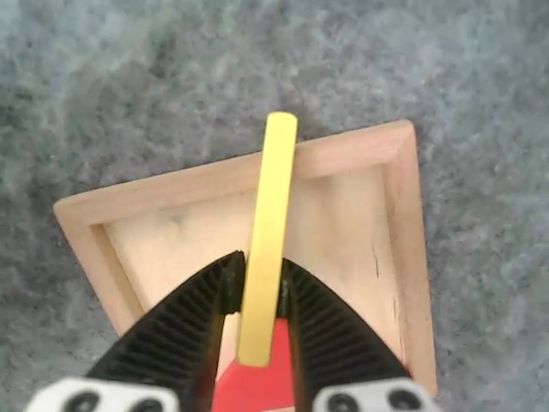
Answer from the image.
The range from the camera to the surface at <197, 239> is 0.143 m.
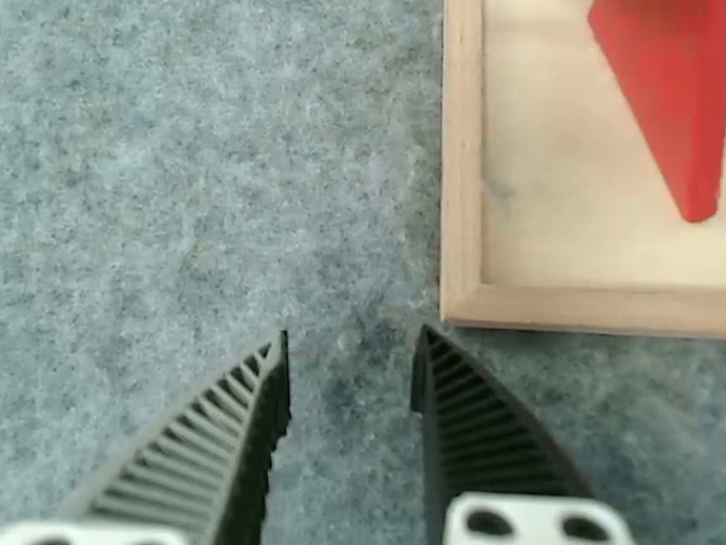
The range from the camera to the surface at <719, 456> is 0.140 m.
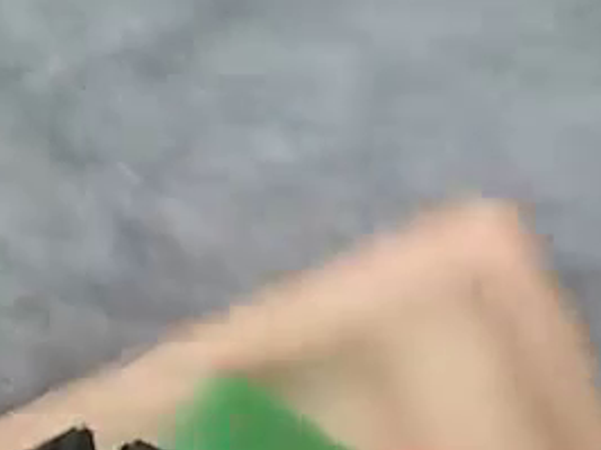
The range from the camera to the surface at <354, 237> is 0.177 m.
